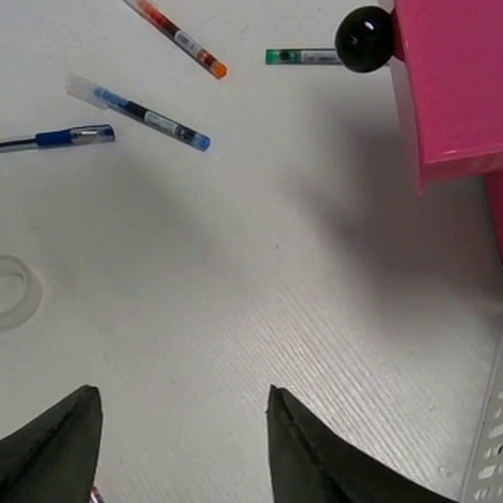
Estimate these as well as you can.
Find the depth of the black knob. (Unit: cm) Leave out the unit.
=> 28.0
Find the depth of the blue pen seen at (93, 133). (Unit: cm) Leave out the unit.
=> 45.7
sideways offset the blue pen seen at (93, 133) vs gripper
(Unit: cm)
=> left: 8.8
Estimate how far the black knob sits to the left or right of the gripper tips. (Unit: cm)
=> right: 8.4
